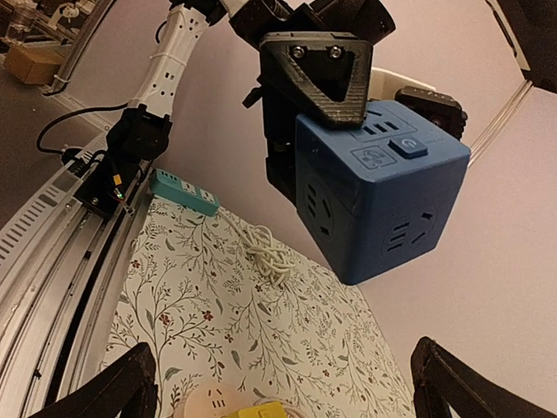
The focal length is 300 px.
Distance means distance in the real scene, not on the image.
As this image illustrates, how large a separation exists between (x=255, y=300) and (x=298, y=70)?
0.463 m

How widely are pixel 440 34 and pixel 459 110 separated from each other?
0.674m

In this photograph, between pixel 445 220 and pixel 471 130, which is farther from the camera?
pixel 471 130

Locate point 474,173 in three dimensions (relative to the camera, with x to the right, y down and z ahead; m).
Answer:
(0.612, -0.109, 0.805)

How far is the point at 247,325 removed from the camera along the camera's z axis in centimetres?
46.4

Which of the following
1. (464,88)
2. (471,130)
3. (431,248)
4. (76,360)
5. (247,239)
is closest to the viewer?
(431,248)

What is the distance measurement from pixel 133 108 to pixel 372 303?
32.99 inches

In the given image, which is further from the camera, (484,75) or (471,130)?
(471,130)

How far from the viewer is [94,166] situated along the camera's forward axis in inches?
18.77

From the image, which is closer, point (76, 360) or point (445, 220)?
point (445, 220)

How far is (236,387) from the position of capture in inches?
13.74

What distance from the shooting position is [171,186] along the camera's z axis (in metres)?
0.574

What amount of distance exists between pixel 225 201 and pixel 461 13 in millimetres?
837

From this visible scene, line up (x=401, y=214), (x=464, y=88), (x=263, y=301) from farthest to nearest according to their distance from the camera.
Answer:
(x=464, y=88)
(x=263, y=301)
(x=401, y=214)

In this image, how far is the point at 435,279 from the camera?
75.9 cm

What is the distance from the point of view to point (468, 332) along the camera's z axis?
597 millimetres

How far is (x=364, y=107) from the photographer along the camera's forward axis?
12.6 centimetres

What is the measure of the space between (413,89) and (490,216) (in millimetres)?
720

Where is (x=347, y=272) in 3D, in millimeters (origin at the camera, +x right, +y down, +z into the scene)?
(29, 27, 124)

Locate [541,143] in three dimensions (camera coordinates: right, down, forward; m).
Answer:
(0.765, -0.189, 0.635)

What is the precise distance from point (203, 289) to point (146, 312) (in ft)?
0.406

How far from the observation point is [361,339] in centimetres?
69.0

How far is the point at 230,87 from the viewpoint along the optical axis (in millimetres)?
637
